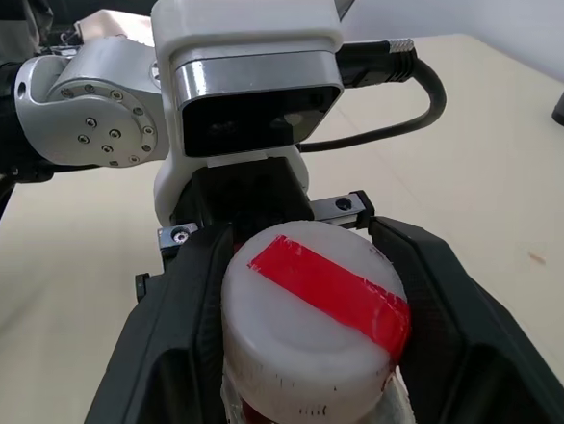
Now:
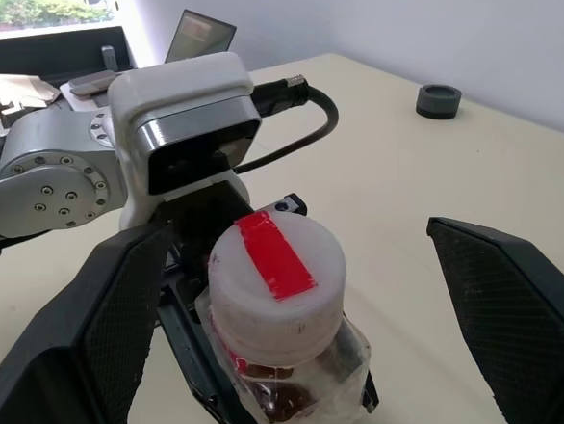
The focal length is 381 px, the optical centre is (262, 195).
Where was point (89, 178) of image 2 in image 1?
[136, 120]
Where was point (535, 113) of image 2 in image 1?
out of view
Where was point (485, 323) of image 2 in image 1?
on the gripper
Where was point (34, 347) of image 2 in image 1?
on the gripper
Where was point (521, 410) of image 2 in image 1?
on the gripper
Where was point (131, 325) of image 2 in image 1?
on the gripper
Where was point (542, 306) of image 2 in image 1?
on the gripper
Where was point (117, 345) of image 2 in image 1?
on the gripper
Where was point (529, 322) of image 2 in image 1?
on the gripper
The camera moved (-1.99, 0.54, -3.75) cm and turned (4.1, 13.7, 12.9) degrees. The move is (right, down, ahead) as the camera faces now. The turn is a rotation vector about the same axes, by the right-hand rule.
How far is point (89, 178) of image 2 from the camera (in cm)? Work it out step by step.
Match in image 1: (136, 120)
Lens distortion: small
Without the rotation = (136, 120) rotated by (-4.1, -13.7, -12.9) degrees = (14, 185)
Shift in x = 14 - 89 = -75 px
Pixels from centre = 14 - 262 = -248 px
Depth = (focal length * move right - pixels from centre * move ahead) / shift = (381 * (-1.99) - (-248) * (-3.75)) / (-75) = (-758.19 - 930) / (-75) = -1688.19 / (-75) = 22.5 cm
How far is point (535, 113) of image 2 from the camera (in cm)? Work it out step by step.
Match in image 1: out of view, so can't triangulate
Depth by eye: about 59.3 cm
